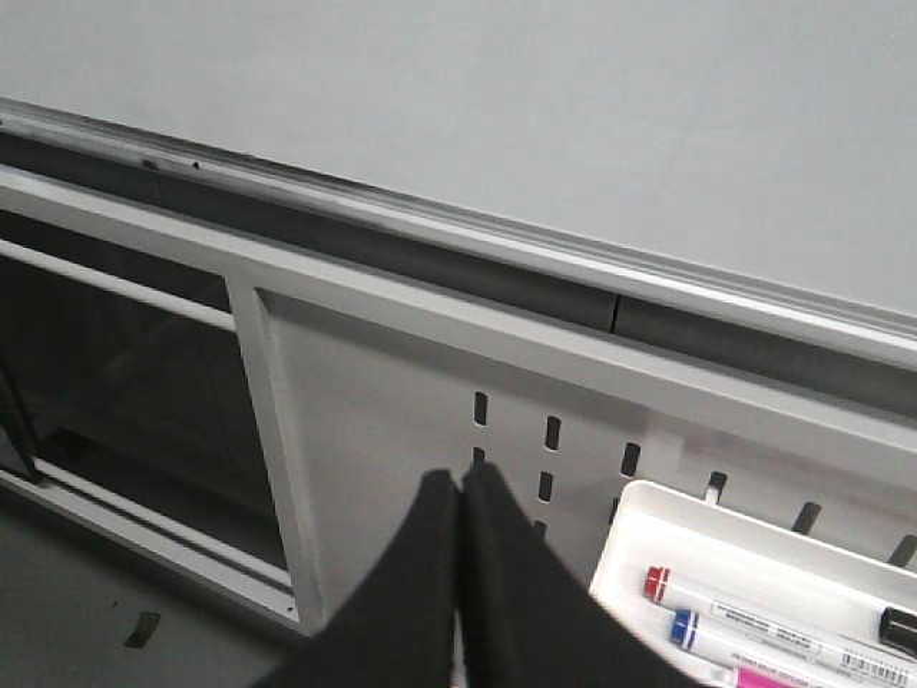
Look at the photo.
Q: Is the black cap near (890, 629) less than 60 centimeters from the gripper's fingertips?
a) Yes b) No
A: a)
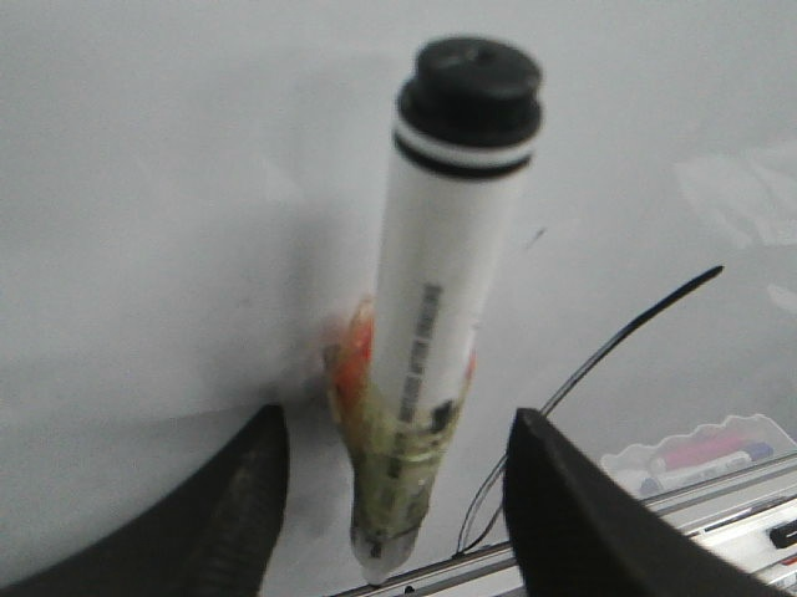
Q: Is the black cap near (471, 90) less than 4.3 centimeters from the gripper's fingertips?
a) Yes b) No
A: b)
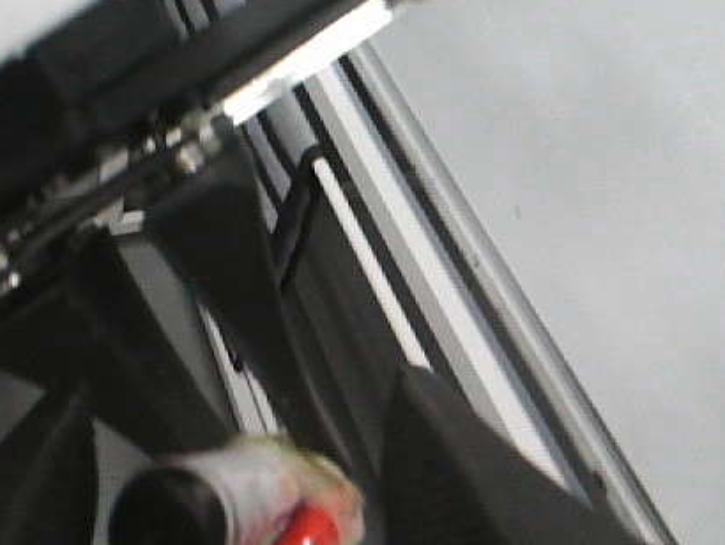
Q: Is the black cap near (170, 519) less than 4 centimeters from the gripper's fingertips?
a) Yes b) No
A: a)
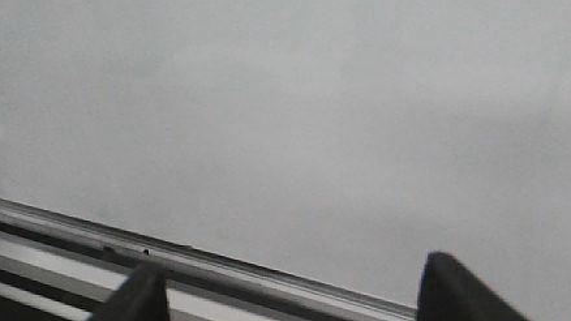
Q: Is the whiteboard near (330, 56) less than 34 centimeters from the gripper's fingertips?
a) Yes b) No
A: a)
